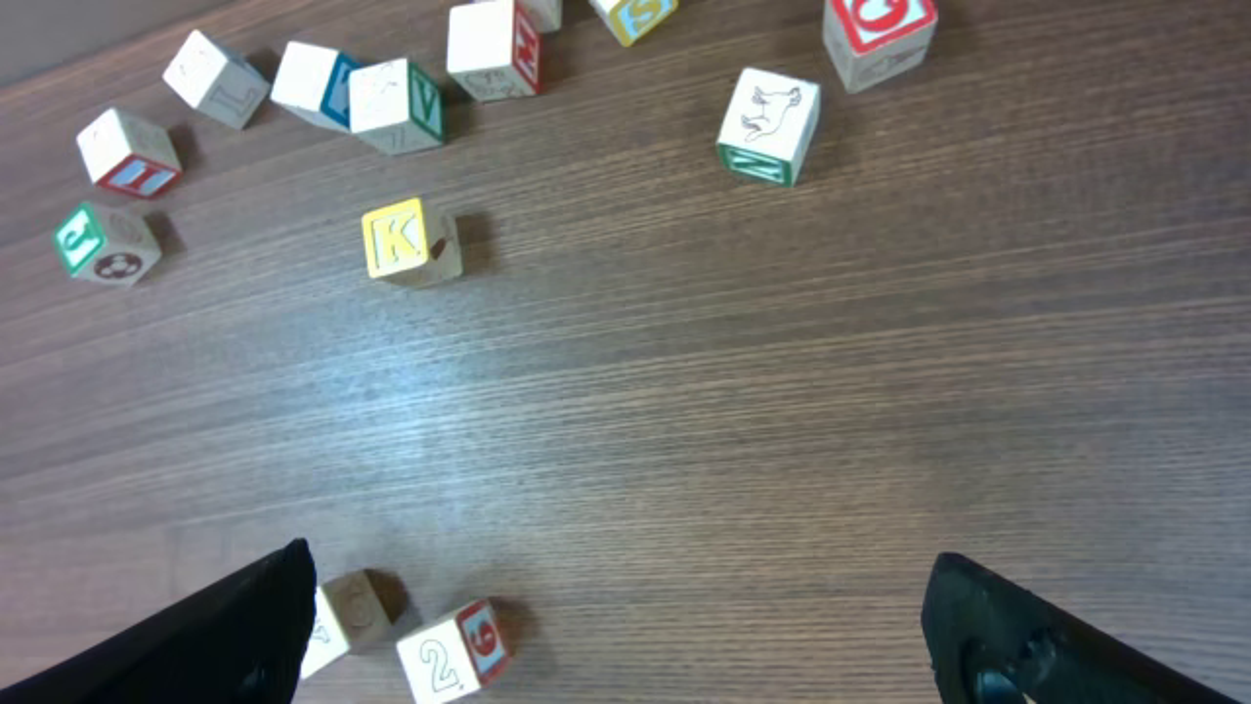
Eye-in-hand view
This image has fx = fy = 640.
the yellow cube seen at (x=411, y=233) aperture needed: 3.8 centimetres.
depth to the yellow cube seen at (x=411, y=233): 26.9 centimetres.
